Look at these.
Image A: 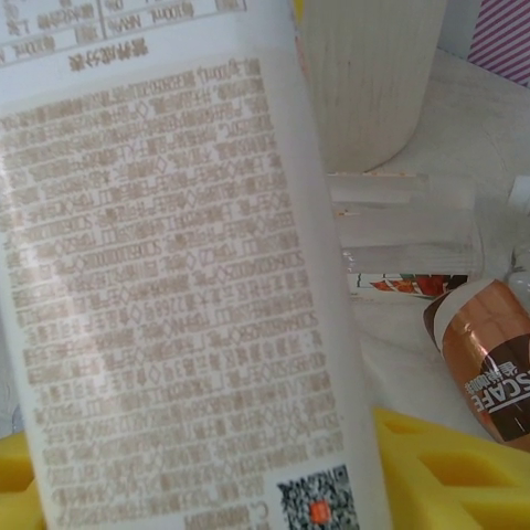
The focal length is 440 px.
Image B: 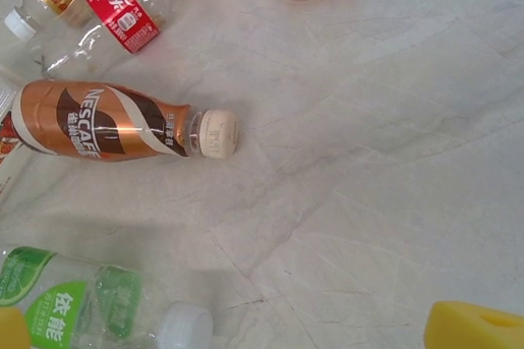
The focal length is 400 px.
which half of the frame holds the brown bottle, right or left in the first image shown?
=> right
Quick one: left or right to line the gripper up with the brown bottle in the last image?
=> left
